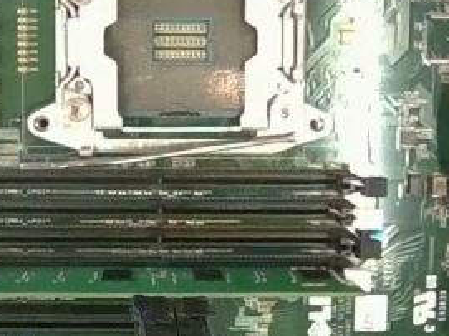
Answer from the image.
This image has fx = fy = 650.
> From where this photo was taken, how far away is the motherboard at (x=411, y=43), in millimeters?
235 millimeters
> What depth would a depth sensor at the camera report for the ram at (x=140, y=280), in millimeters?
213 millimeters
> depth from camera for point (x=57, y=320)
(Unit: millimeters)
223 millimeters
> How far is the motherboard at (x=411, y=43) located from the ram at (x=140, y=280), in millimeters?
124 millimeters
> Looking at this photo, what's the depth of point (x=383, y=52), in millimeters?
234 millimeters
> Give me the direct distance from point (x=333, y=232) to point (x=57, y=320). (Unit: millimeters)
100 millimeters
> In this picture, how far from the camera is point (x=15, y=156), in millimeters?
221 millimeters
